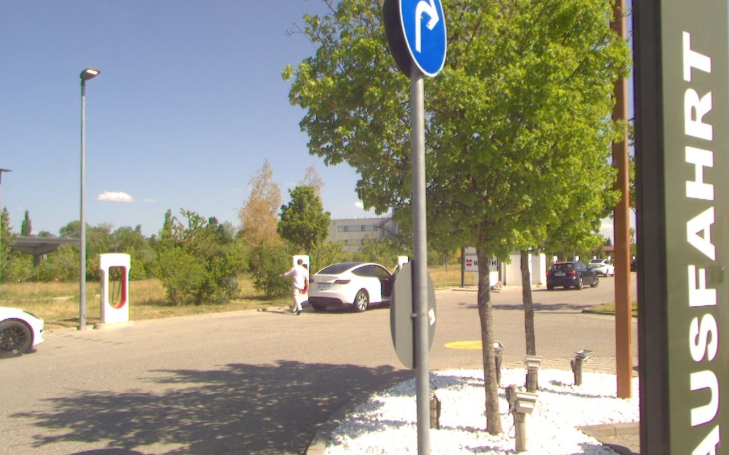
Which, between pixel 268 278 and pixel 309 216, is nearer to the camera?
pixel 268 278

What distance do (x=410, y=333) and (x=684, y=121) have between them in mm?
10247

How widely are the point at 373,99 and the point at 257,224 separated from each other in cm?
3760

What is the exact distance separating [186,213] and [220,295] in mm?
26853

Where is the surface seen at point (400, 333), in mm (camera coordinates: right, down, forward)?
(788, 2214, 11938)

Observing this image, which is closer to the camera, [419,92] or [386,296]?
[419,92]

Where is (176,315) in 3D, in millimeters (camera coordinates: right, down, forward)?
(-5472, 2490, 16630)

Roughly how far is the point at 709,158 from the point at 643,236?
429 millimetres

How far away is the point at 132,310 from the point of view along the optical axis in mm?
17347

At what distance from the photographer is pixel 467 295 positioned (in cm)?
2774

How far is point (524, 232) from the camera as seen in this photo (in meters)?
4.24

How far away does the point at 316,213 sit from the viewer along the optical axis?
29.4m

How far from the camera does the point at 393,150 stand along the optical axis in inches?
184

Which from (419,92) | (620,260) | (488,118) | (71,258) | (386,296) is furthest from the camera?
(71,258)

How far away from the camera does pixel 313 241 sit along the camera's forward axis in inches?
1172

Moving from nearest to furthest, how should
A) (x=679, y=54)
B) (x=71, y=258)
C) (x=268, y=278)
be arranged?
(x=679, y=54), (x=268, y=278), (x=71, y=258)

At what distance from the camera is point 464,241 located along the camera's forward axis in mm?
4102

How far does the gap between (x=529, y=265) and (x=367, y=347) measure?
4.76 m

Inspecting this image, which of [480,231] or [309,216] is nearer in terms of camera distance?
[480,231]

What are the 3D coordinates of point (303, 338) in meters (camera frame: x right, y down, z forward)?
(-1.26, 2.24, 11.77)

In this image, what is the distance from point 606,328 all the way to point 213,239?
39.4 metres

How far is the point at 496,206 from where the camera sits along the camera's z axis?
13.2 feet

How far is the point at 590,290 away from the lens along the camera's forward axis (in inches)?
1080
